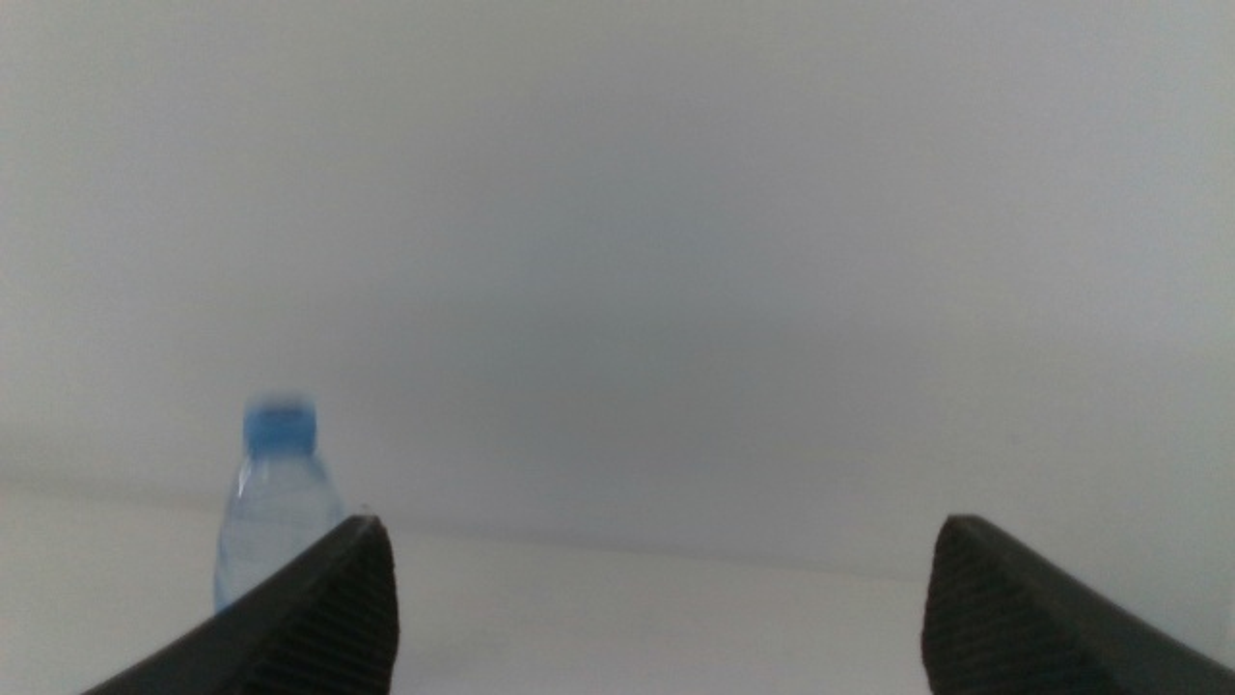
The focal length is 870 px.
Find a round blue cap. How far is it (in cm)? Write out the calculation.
Pixel: (280, 417)
Endpoints: (278, 400), (281, 454)
Size in pixels = √((281 − 278)² + (454 − 400)²) = 54 px
True size ≈ 2.6 cm
Distance from the camera = focal length × true size / size in pixels = 870 × 2.6 / 54 = 41.9 cm
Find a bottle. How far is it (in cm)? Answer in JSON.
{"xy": [284, 502], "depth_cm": 40.5}
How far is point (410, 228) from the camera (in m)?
0.630
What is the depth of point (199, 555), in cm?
62.0
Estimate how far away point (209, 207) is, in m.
0.646
